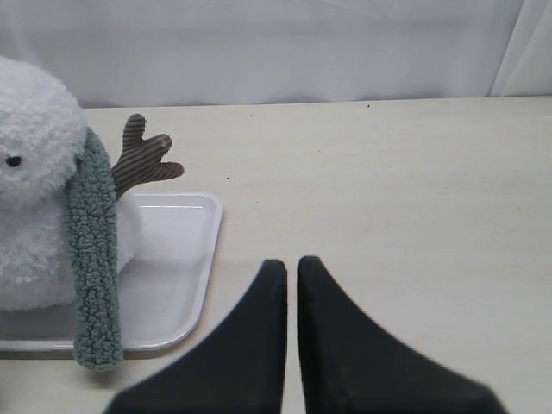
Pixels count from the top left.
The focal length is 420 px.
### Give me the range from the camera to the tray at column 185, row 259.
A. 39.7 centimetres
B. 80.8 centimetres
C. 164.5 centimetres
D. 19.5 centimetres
A. 39.7 centimetres

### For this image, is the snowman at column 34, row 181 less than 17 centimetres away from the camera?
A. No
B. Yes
A. No

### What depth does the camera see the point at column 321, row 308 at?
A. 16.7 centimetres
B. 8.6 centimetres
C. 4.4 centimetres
B. 8.6 centimetres

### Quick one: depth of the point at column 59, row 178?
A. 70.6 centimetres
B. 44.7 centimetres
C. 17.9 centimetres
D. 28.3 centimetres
D. 28.3 centimetres

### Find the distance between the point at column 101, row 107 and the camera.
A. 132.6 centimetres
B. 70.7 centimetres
B. 70.7 centimetres

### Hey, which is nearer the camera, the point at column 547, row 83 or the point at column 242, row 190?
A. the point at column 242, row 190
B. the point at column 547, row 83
A. the point at column 242, row 190

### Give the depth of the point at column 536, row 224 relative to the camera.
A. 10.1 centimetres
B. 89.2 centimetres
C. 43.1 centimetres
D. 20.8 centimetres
C. 43.1 centimetres

